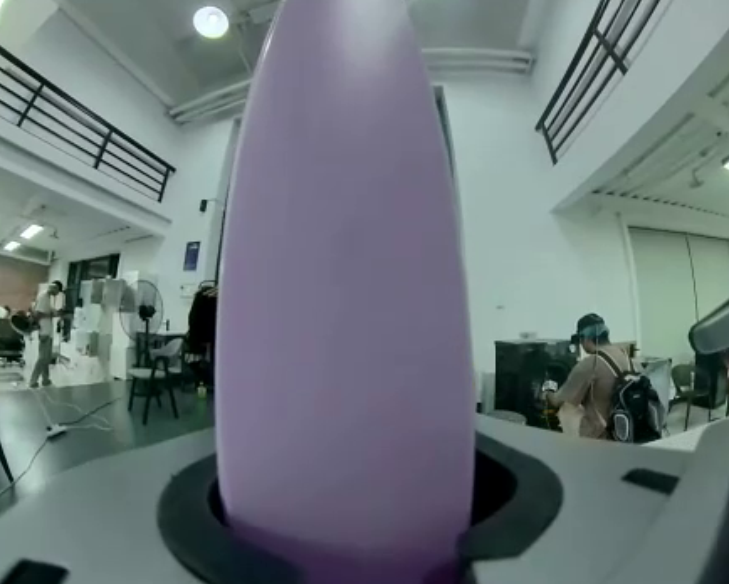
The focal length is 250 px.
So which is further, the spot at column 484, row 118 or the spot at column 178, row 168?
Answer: The spot at column 178, row 168.
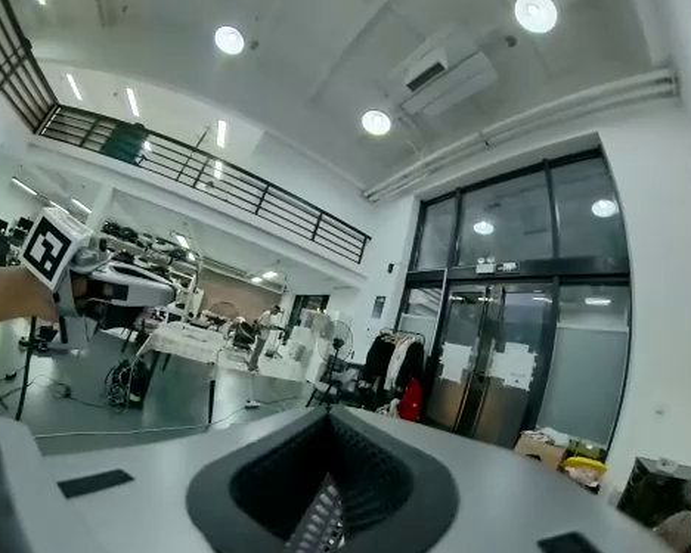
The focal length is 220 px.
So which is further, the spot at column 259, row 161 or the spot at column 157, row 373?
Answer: The spot at column 259, row 161.
